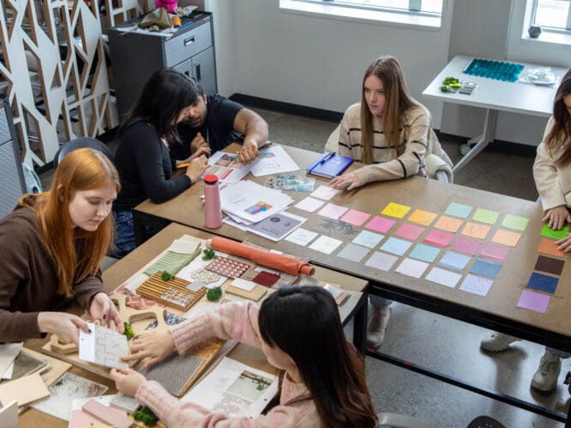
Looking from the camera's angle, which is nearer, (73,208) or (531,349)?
(73,208)

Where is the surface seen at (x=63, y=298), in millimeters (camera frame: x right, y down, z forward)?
(-686, 262, 2107)

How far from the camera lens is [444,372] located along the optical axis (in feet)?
9.47

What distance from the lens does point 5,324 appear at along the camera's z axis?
5.99ft

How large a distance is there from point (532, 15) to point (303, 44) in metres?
1.66

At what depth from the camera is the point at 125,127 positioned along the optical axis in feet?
9.23

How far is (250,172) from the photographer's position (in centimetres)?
297

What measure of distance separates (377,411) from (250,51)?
3498mm

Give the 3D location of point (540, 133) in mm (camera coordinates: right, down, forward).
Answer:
(1763, -555, 4624)

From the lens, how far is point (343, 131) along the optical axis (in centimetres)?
318

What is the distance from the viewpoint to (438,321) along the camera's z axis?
10.4 feet

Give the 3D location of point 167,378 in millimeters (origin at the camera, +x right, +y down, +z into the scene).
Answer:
(-313, 436, 1791)

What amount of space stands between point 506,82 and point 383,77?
1.55 metres

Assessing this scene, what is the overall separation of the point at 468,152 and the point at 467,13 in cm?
93

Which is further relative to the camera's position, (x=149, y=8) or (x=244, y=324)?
(x=149, y=8)

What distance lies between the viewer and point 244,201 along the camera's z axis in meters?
2.72

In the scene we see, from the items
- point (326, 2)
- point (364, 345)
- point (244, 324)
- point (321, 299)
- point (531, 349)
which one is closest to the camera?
point (321, 299)

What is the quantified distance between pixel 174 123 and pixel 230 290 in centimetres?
97

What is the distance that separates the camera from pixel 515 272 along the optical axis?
229 centimetres

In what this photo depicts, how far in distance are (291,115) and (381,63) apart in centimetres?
258

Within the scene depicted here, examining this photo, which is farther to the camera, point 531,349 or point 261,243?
point 531,349

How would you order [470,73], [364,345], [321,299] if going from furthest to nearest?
[470,73] → [364,345] → [321,299]

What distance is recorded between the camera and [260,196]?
9.04 ft
